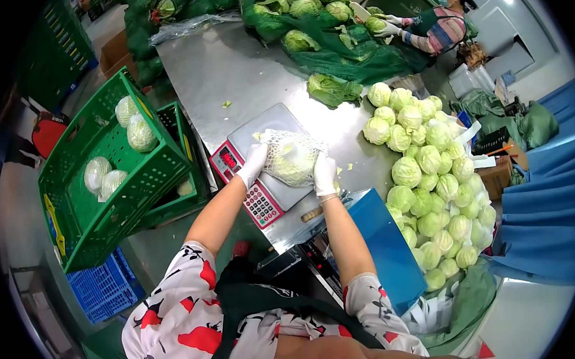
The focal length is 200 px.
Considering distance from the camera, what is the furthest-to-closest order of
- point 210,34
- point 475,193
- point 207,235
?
point 210,34, point 475,193, point 207,235

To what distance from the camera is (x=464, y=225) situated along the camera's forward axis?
62.6 centimetres

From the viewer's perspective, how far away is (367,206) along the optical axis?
565 millimetres

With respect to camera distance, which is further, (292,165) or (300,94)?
(300,94)

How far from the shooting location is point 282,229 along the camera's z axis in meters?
0.679

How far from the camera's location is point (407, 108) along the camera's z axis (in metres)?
0.669

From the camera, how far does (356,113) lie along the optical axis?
0.828 meters

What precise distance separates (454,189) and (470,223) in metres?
0.261

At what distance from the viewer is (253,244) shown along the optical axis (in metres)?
1.330

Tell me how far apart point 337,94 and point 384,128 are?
0.803ft

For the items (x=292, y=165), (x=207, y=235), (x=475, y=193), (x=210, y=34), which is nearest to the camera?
(x=207, y=235)

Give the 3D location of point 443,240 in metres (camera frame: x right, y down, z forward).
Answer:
(0.712, 0.278, 0.669)

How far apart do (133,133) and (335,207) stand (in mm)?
633

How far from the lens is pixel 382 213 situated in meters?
0.571

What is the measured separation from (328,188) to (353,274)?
8.79 inches

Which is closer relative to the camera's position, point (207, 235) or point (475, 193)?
point (207, 235)

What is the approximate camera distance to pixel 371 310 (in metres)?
0.255

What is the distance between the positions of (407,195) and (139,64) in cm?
159.7

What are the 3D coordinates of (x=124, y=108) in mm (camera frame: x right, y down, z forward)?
(-553, -243, 468)

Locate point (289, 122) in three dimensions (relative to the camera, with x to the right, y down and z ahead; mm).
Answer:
(7, -189, 645)

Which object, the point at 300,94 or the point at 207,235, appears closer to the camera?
the point at 207,235

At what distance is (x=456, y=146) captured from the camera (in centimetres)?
66.3

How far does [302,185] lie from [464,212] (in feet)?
2.920
